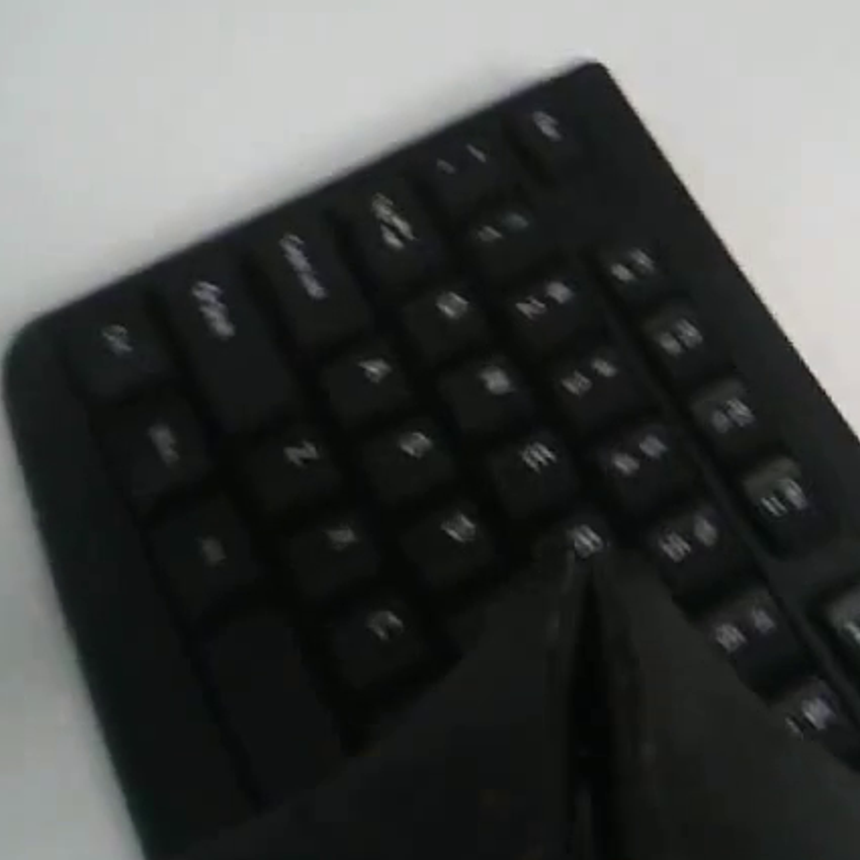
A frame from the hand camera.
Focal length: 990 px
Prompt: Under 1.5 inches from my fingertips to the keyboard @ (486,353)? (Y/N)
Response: N

